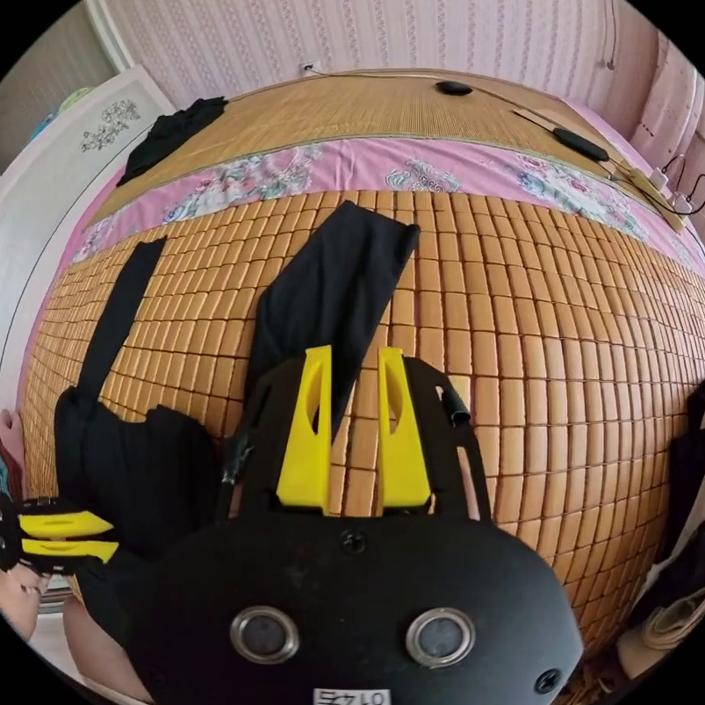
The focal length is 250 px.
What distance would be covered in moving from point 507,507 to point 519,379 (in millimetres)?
110

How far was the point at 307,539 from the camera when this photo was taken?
0.04 metres

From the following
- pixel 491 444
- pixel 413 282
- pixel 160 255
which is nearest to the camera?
pixel 491 444

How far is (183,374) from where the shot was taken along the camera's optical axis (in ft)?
0.80

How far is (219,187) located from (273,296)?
0.34 metres

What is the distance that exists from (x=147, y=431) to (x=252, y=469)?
27.1cm

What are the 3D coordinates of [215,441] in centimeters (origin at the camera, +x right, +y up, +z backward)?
(-13.3, -8.7, -21.0)

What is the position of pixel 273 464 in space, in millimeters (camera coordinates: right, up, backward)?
(-23, -33, -66)

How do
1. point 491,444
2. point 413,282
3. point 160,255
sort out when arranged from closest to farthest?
1. point 491,444
2. point 413,282
3. point 160,255

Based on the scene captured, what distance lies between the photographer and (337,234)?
0.878 ft

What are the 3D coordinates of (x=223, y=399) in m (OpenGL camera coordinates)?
(-0.129, -0.047, -0.225)

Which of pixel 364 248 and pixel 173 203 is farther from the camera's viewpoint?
pixel 173 203

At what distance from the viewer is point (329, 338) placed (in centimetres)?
22.5

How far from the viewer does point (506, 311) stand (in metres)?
0.21

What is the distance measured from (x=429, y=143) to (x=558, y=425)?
466mm

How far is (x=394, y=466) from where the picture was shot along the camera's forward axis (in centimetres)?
6.6

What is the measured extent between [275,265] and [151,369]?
0.21 metres

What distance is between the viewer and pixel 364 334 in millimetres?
219

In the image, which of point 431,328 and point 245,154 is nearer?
point 431,328

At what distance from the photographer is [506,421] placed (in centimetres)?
18.1

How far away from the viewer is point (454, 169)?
29.5 cm

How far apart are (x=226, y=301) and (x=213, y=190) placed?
0.30 meters
